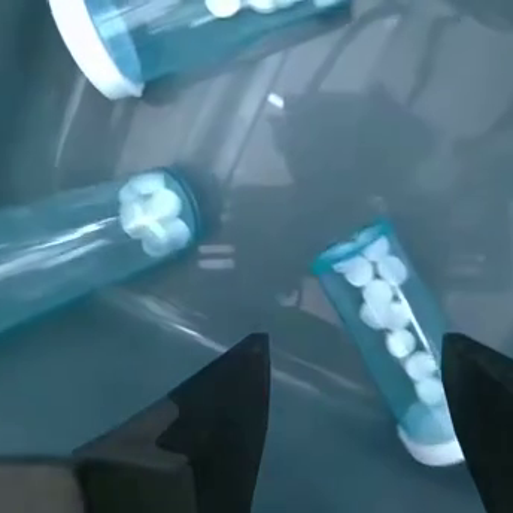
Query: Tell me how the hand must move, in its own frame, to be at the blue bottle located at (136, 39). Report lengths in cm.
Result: Left by 5 cm / up by 7 cm / forward by 2 cm
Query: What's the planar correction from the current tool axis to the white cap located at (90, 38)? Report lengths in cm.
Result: Left by 6 cm / up by 7 cm
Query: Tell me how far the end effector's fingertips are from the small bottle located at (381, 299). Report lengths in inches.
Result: 1 in
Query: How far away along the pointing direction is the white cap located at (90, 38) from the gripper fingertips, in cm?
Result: 1 cm
